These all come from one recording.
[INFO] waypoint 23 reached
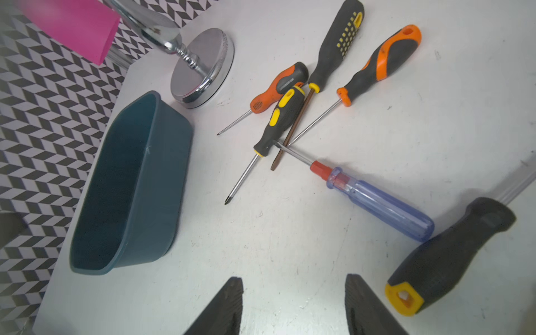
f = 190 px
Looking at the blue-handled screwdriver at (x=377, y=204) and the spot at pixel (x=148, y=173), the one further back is the spot at pixel (x=148, y=173).
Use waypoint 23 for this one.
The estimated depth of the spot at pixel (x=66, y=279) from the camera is 14.9 inches.
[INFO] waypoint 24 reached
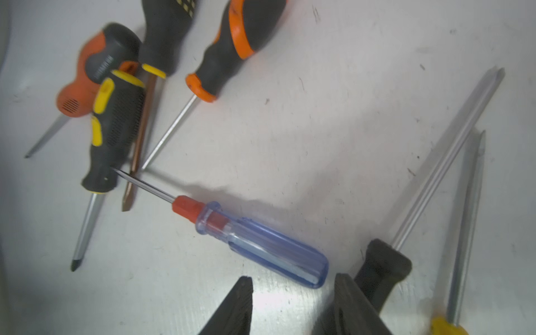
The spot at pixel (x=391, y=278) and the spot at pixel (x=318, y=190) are 2.1 inches apart.
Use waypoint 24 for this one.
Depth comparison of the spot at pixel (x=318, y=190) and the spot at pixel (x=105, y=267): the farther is the spot at pixel (x=105, y=267).
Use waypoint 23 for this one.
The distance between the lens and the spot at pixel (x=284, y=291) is 6.7 inches.
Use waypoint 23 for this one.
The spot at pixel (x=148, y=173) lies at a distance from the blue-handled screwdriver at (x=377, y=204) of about 10.0 inches.
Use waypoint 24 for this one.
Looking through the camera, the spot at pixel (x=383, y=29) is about 4.1 inches away.
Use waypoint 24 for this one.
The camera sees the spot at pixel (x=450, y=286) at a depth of 3.8 inches.
